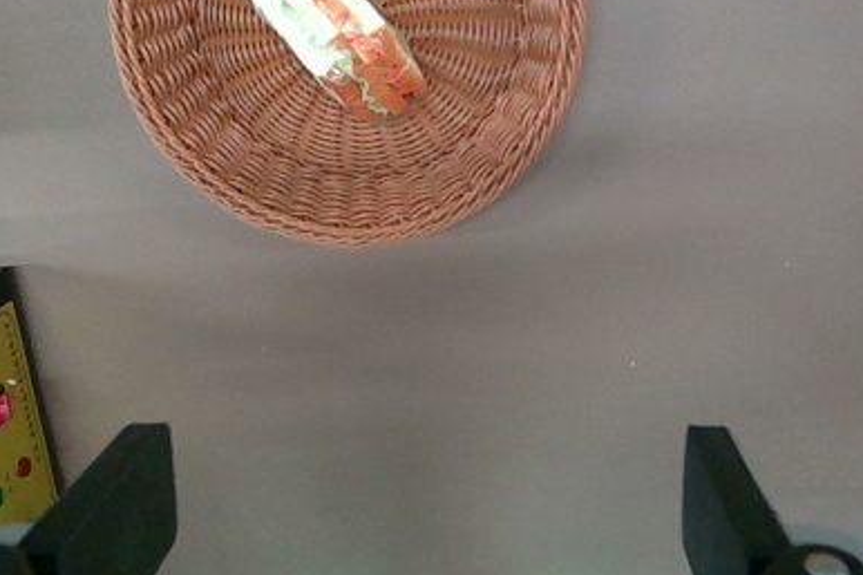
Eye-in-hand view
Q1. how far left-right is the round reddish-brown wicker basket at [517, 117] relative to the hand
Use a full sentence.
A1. The left-right offset of the round reddish-brown wicker basket with respect to the end effector is 2.6 cm right.

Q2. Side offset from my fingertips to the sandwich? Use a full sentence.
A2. The TCP must translate sideways to align with the sandwich, by 8.1 cm left.

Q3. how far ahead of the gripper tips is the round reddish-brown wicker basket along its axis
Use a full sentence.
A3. Ignoring sideways offset, the round reddish-brown wicker basket is ahead of the fingertips along the gripper's pointing direction by 40.6 cm.

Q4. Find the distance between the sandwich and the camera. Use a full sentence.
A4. From where the picture was taken, the sandwich is about 47.3 cm away.

